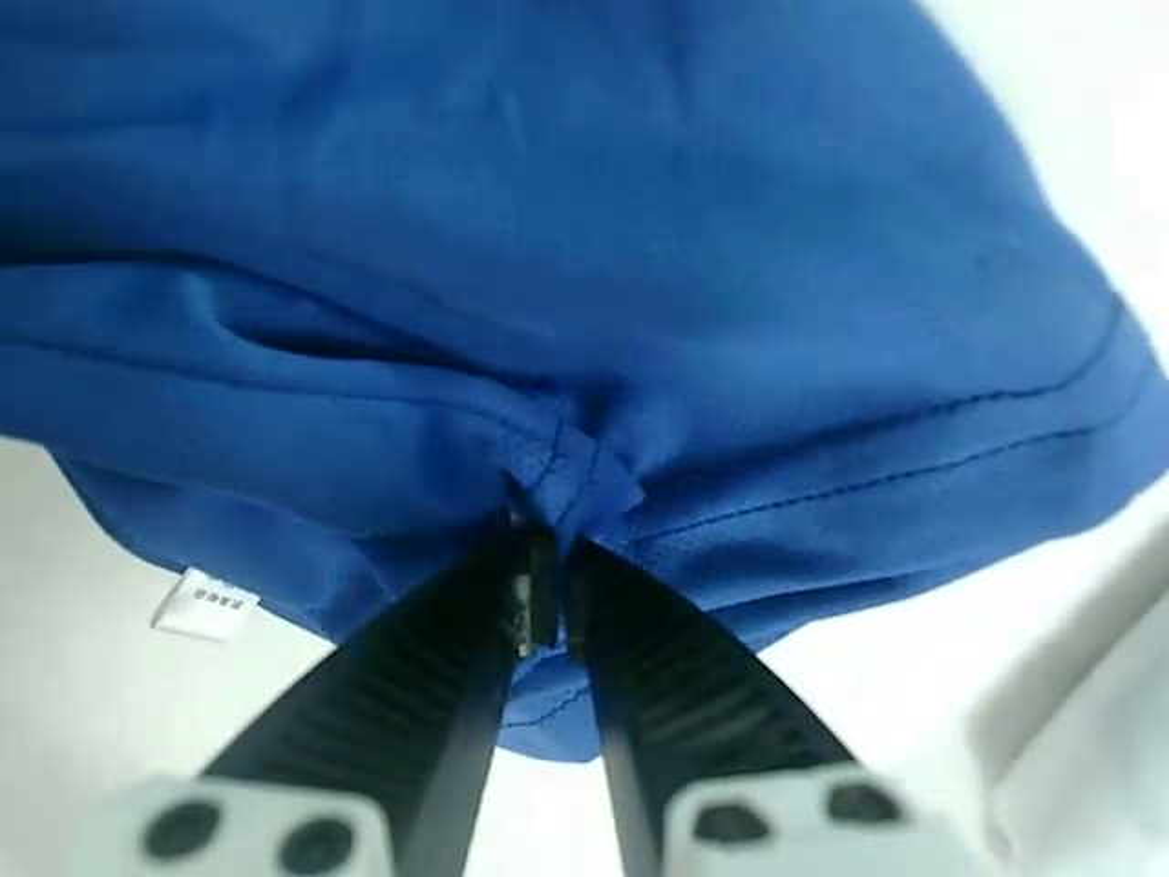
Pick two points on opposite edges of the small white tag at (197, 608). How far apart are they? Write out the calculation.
True span: about 1.3 cm
Opposite edges: (168, 596), (240, 626)
Span in the image = sqrt((240 - 168)^2 + (626 - 596)^2) = 78 px
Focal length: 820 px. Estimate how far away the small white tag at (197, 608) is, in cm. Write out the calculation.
Distance = focal length * true span / span in the image = 820 * 1.3 / 78 = 13.7 cm
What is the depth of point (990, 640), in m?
0.16
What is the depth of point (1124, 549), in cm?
14.9
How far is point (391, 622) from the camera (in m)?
0.11
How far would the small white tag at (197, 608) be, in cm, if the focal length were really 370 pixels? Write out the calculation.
Distance = focal length * true span / span in the image = 370 * 1.3 / 78 = 6.2 cm
